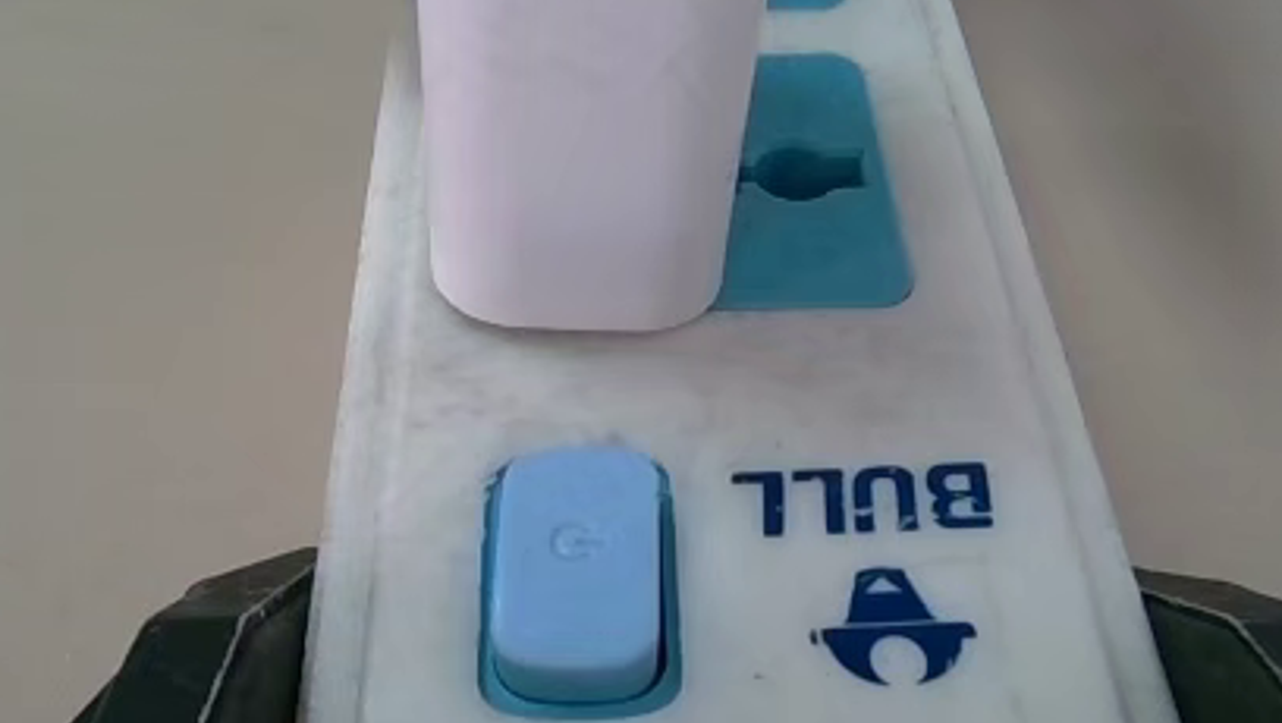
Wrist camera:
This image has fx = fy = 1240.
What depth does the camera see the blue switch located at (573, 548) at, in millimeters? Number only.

82

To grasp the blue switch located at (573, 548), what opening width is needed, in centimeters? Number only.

1.1

